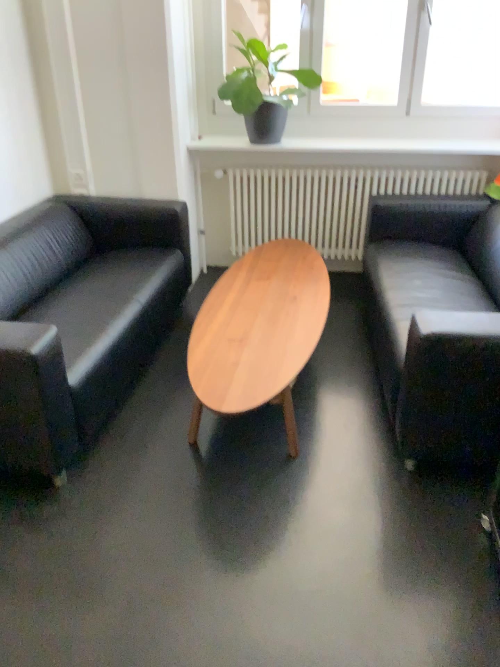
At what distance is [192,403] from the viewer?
245 cm

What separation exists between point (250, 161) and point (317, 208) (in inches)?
21.5

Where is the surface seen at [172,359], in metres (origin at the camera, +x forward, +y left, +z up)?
(3.09, 0.42, -0.18)

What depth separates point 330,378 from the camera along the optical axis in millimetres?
2768

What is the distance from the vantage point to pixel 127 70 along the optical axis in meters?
3.12

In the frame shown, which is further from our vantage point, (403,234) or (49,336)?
(403,234)

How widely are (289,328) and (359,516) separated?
2.67 feet

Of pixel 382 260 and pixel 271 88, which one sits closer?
pixel 382 260

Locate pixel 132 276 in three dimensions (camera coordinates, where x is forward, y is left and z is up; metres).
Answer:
(2.93, 0.61, 0.26)

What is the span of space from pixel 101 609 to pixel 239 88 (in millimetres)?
3003

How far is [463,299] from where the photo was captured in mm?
2570

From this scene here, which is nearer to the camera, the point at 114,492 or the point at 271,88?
the point at 114,492

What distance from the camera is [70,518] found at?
201cm

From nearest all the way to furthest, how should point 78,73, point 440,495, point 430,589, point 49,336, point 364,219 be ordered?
point 430,589 < point 49,336 < point 440,495 < point 78,73 < point 364,219

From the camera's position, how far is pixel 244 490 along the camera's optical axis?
6.95 feet

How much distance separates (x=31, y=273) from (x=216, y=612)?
1.82 m

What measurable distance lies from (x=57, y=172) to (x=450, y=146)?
244 cm

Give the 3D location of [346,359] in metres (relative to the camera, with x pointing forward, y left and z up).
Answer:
(2.95, -0.51, -0.18)

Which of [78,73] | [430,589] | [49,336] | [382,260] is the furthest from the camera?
[78,73]

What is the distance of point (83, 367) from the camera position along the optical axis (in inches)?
83.9

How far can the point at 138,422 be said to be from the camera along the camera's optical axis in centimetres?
252

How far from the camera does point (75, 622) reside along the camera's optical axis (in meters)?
1.64

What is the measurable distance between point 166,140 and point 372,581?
2.64 metres
